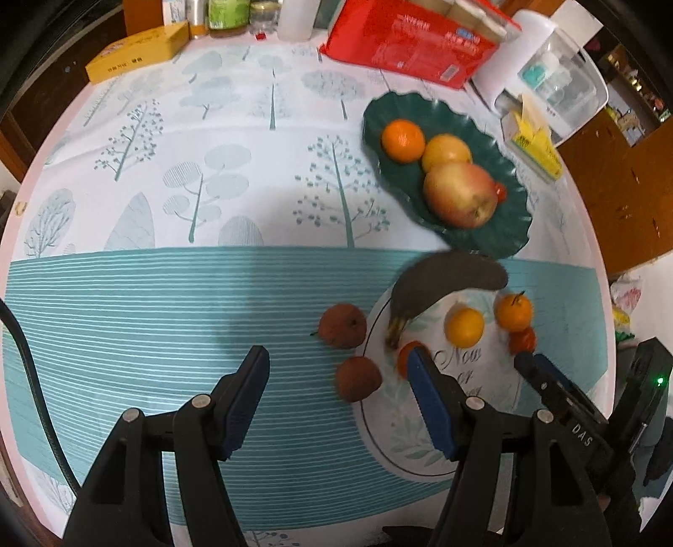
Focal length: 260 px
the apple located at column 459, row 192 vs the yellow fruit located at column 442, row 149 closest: The apple.
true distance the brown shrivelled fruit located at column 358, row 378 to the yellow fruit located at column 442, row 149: 21 cm.
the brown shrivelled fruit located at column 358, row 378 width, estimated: 3 cm.
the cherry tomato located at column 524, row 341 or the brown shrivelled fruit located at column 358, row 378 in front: The brown shrivelled fruit.
